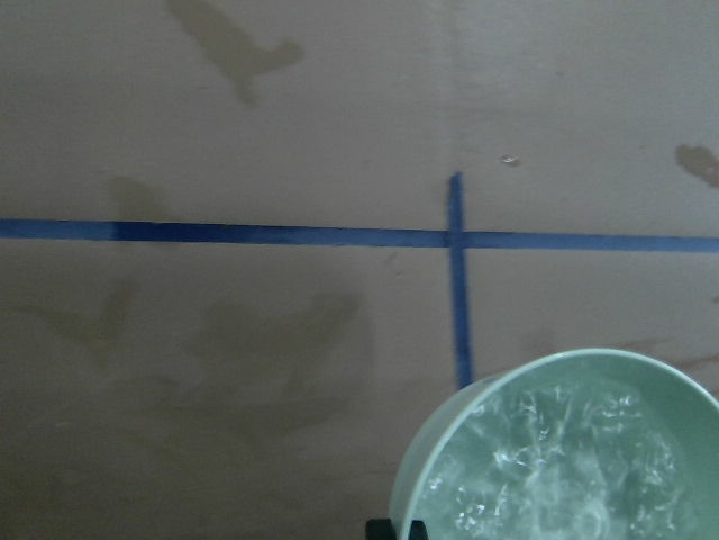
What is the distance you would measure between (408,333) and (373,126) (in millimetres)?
119

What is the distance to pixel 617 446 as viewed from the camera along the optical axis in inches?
7.85

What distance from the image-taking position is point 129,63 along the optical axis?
27.3 cm

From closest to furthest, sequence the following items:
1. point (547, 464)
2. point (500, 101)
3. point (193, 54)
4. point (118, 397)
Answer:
point (547, 464), point (118, 397), point (193, 54), point (500, 101)

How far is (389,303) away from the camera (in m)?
0.291

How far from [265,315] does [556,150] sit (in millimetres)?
202

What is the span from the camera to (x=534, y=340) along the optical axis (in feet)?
1.009

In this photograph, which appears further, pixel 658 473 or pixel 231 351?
pixel 231 351

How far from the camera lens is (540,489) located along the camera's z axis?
198 millimetres

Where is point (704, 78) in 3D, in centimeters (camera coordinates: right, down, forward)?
(23.6, -13.3, 35.6)

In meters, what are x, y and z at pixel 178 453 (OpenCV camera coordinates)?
(-0.091, 0.090, 0.260)

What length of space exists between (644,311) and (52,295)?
337 mm

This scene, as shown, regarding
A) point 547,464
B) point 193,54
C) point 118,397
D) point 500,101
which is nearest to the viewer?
point 547,464

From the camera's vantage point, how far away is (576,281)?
0.318 m

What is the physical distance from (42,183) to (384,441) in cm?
22.0

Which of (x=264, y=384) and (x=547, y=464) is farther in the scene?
(x=264, y=384)

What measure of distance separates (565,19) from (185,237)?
27.1 centimetres

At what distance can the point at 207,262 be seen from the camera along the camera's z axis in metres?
0.273

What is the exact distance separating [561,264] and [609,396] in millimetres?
132

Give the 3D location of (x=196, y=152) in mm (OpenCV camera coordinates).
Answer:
(-87, -64, 277)

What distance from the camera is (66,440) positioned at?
25.0cm

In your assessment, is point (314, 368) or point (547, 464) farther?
point (314, 368)

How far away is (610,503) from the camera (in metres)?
0.201
